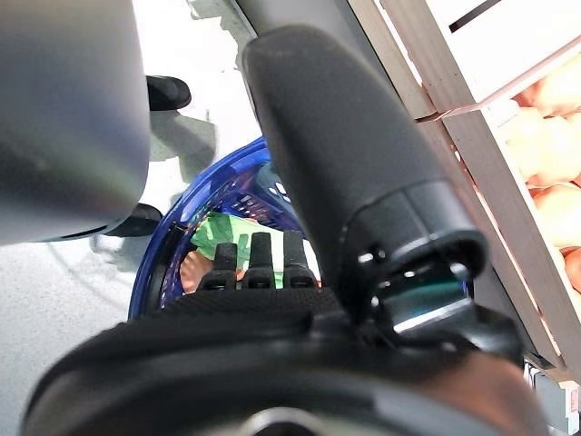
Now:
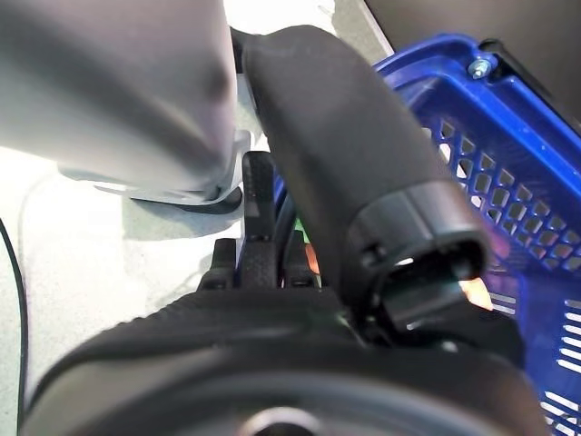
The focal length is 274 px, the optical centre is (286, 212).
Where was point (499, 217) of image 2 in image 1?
hidden
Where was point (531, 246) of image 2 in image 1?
hidden
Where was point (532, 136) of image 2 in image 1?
hidden
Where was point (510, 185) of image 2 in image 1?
hidden
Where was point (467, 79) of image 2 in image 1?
hidden
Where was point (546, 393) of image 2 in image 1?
hidden
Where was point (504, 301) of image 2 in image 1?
hidden
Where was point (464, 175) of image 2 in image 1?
hidden
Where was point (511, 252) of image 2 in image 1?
hidden
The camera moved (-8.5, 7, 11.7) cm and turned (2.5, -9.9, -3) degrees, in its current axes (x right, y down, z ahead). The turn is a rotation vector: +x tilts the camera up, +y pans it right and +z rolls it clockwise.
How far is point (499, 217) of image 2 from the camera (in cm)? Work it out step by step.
Match in image 1: hidden, so can't triangulate
Estimated depth ≈ 32.3 cm
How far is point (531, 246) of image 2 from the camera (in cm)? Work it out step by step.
Match in image 1: hidden, so can't triangulate
Estimated depth ≈ 33.2 cm
